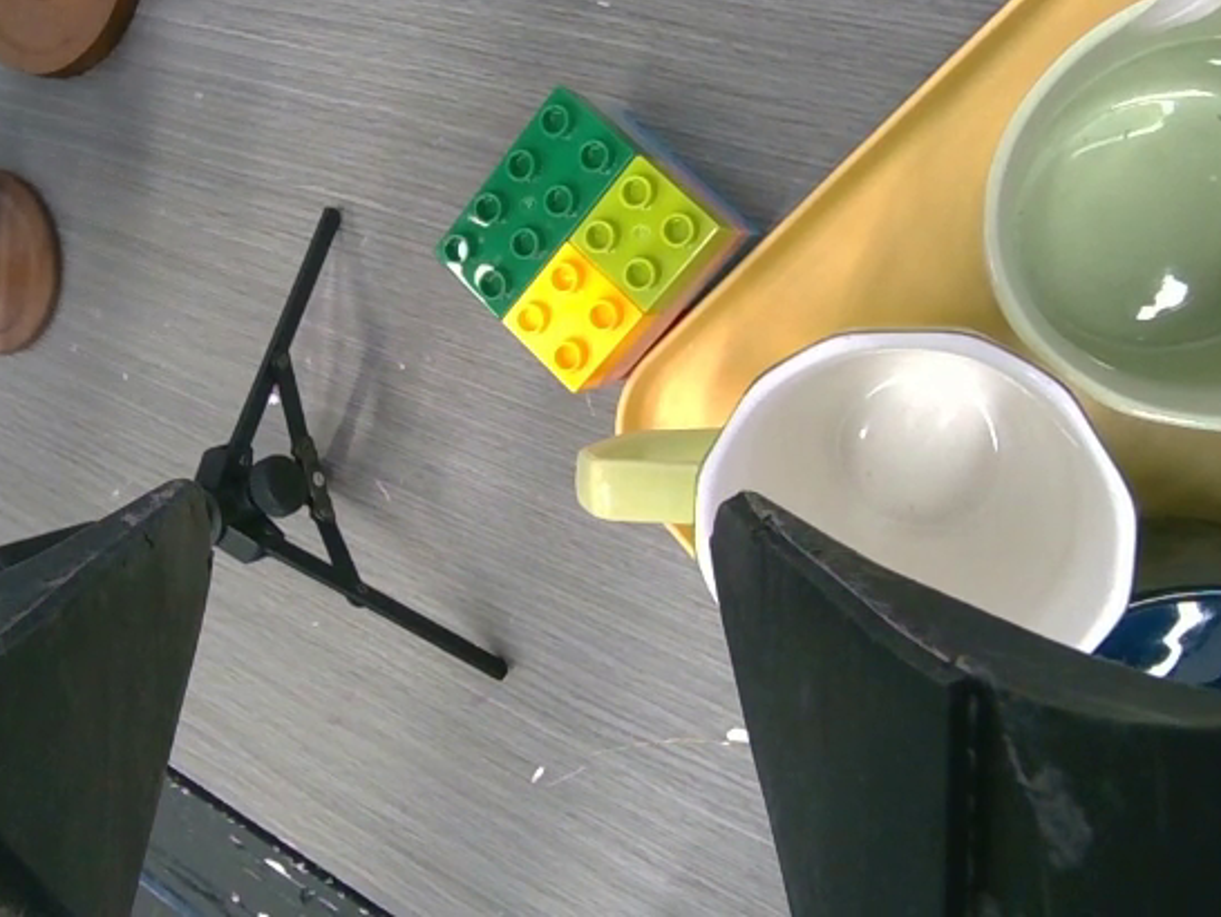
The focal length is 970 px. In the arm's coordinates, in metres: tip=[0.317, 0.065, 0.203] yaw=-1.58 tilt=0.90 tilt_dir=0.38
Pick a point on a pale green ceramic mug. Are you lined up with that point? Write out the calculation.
Pale green ceramic mug: pixel (1210, 213)
Going straight down, the gripper lands at: (640, 441)
Error right in the picture ≈ 0.131 m
Error up in the picture ≈ 0.059 m
Picture right, in the arm's axes = (cos(yaw), sin(yaw)) = (cos(-1.58), sin(-1.58)) = (-0.009, -1.000)
Picture up, in the arm's axes = (-sin(yaw), cos(yaw)) = (1.000, -0.009)
Move = error right · picture right + error up · picture up = 0.131 · (-0.009, -1.000) + 0.059 · (1.000, -0.009) = (0.058, -0.132) m
New position = tip + move = (0.317, 0.065) + (0.058, -0.132) = (0.375, -0.067) m
Length of the move = √(0.058² + (-0.132)²) = 0.144 m
Lined up (within 0.02 m)? 0.144 ≥ 0.02, so no
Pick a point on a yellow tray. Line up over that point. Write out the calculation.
Yellow tray: pixel (868, 262)
Going straight down, the gripper lands at: (640, 441)
Error right in the picture ≈ 0.047 m
Error up in the picture ≈ 0.048 m
Picture right, in the arm's axes = (cos(yaw), sin(yaw)) = (cos(-1.58), sin(-1.58)) = (-0.009, -1.000)
Picture up, in the arm's axes = (-sin(yaw), cos(yaw)) = (1.000, -0.009)
Move = error right · picture right + error up · picture up = 0.047 · (-0.009, -1.000) + 0.048 · (1.000, -0.009) = (0.048, -0.047) m
New position = tip + move = (0.317, 0.065) + (0.048, -0.047) = (0.365, 0.018) m
Length of the move = √(0.048² + (-0.047)²) = 0.067 m
Lined up before moving (within 0.02 m)? 0.067 ≥ 0.02, so no
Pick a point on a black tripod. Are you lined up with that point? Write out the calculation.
Black tripod: pixel (276, 486)
Going straight down, the gripper lands at: (640, 441)
Error right in the picture ≈ -0.138 m
Error up in the picture ≈ -0.025 m
Picture right, in the arm's axes = (cos(yaw), sin(yaw)) = (cos(-1.58), sin(-1.58)) = (-0.009, -1.000)
Picture up, in the arm's axes = (-sin(yaw), cos(yaw)) = (1.000, -0.009)
Move = error right · picture right + error up · picture up = -0.138 · (-0.009, -1.000) + (-0.025) · (1.000, -0.009) = (-0.024, 0.138) m
New position = tip + move = (0.317, 0.065) + (-0.024, 0.138) = (0.293, 0.203) m
Length of the move = √((-0.024)² + 0.138²) = 0.140 m
Lined up (within 0.02 m)? 0.140 ≥ 0.02, so no
